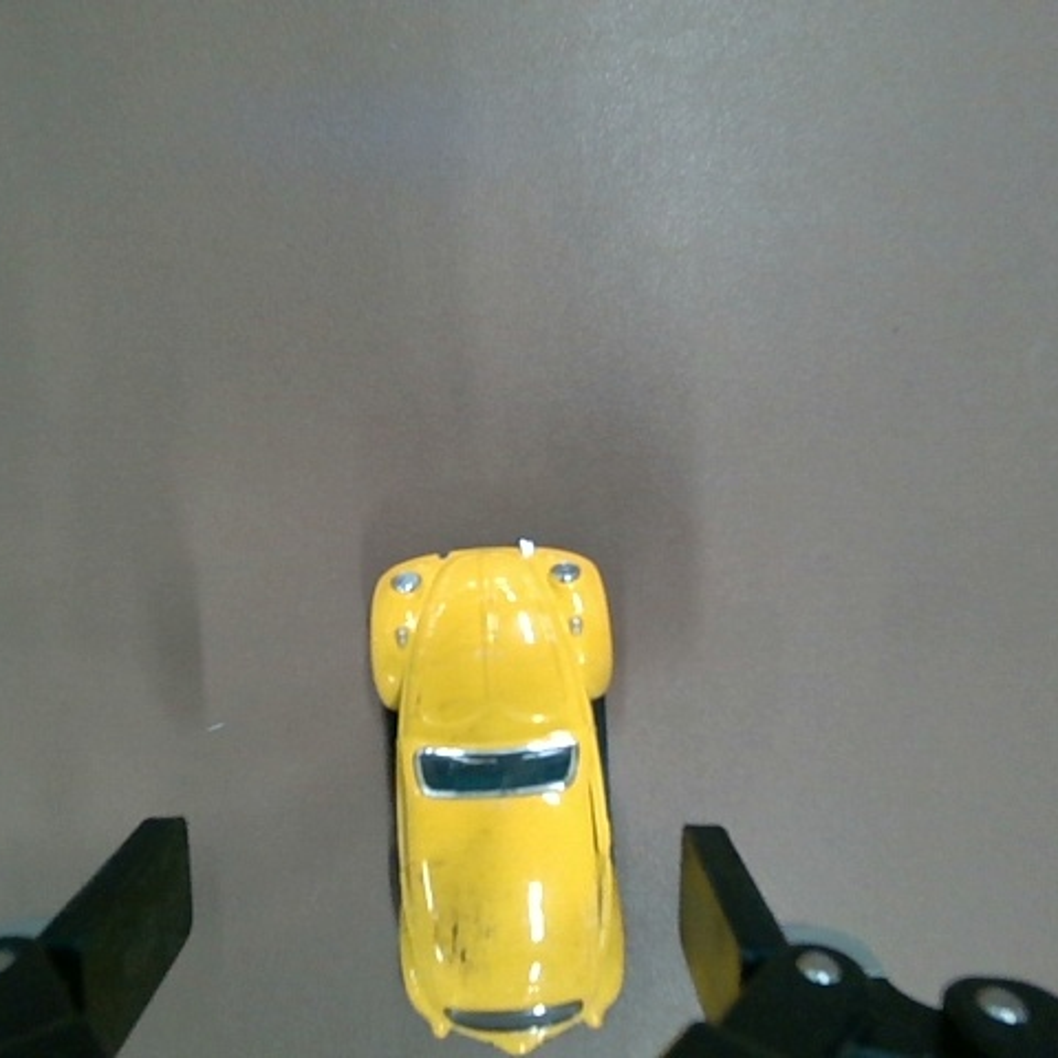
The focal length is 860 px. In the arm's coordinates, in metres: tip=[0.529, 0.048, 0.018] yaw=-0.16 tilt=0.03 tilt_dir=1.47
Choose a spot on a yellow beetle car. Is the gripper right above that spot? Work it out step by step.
Yellow beetle car: at (490, 638)
Going straight down, the gripper lands at: (443, 842)
Gap right in the image ~ 0.010 m
Gap up in the image ~ 0.041 m
Image right, in the arm's axes = (cos(yaw), sin(yaw)) = (cos(-0.16), sin(-0.16)) = (0.987, -0.159)
Image up, in the arm's axes = (-sin(yaw), cos(yaw)) = (0.159, 0.987)
Move = gap right * image right + gap up * image up = 0.010 * (0.987, -0.159) + 0.041 * (0.159, 0.987) = (0.016, 0.039) m
Target = tip + move = (0.529, 0.048) + (0.016, 0.039) = (0.545, 0.087) m
Distance to move = sqrt(0.016**2 + 0.039**2) = 0.042 m
Lined up (within 0.02 m)? 0.042 >= 0.02, so no
